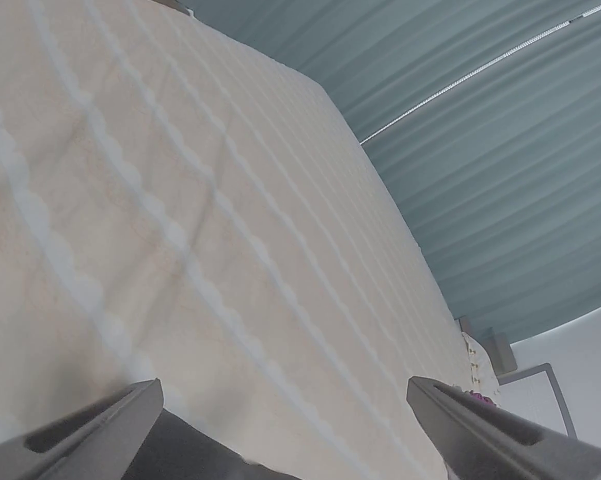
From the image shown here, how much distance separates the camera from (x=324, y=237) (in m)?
0.398

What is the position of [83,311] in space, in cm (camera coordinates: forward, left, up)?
(11.7, 11.7, -3.8)

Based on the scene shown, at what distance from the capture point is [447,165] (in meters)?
1.367

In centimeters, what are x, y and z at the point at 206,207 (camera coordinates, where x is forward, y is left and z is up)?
(23.2, 8.4, 3.0)

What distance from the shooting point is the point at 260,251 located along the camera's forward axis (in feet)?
0.872

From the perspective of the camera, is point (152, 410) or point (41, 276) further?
point (41, 276)

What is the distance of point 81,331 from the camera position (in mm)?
111

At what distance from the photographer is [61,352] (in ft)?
0.321

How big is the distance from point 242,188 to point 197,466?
9.99 inches

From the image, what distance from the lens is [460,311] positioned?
5.373 feet

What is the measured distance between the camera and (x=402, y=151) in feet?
4.669

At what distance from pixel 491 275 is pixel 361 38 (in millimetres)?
1589

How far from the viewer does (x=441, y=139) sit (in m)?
1.334

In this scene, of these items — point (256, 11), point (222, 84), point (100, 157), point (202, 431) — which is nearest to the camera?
point (202, 431)

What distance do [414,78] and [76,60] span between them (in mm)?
1542

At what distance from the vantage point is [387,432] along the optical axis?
30.3 cm

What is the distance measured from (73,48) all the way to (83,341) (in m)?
0.263

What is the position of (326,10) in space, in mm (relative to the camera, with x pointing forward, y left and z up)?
(1285, -163, 1332)

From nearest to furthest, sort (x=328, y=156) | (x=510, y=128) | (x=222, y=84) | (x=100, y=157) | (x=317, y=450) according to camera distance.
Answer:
(x=100, y=157)
(x=317, y=450)
(x=222, y=84)
(x=328, y=156)
(x=510, y=128)

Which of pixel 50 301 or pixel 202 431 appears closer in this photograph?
pixel 50 301

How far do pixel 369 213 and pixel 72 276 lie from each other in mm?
673

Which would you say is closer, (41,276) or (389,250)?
(41,276)

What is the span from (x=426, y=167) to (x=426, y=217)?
28.5 centimetres
